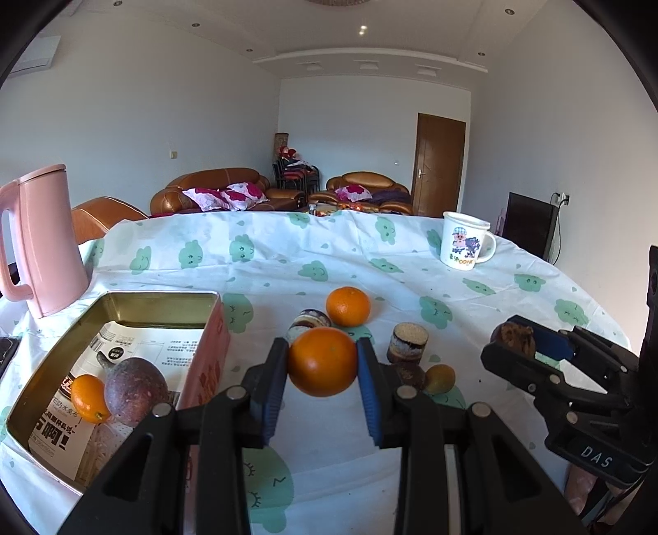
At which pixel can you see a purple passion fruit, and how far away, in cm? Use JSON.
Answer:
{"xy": [135, 391], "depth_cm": 11.1}

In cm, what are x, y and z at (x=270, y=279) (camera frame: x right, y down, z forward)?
(-7.1, -0.3, 34.4)

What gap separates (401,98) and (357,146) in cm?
127.0

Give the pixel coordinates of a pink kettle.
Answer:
(37, 243)

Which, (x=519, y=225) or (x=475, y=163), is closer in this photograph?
(x=519, y=225)

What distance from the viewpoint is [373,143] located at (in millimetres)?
3876

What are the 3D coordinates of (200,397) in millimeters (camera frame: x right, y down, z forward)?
(-77, 74, 135)

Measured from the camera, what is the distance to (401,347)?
20.2 cm

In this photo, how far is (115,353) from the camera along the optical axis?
18.1 centimetres

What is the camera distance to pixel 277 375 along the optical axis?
0.303 ft

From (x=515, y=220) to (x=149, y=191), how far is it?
3.495 meters

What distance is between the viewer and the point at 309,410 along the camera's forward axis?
0.543ft

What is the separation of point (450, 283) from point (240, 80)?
4.192 meters

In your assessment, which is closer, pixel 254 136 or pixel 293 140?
pixel 254 136

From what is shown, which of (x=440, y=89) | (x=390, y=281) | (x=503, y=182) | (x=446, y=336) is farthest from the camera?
(x=440, y=89)

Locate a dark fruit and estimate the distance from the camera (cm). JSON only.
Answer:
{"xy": [409, 375], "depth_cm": 17.2}

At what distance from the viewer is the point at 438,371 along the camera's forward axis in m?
0.177

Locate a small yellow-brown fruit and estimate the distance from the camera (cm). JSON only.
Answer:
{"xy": [440, 377], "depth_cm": 17.2}

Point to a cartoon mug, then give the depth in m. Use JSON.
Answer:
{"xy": [465, 246], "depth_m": 0.410}

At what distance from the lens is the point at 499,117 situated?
213.6 centimetres

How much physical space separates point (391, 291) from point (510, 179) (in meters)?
3.026

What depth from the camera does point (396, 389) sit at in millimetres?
79

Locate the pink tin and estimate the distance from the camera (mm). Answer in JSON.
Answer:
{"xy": [208, 350], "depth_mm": 164}
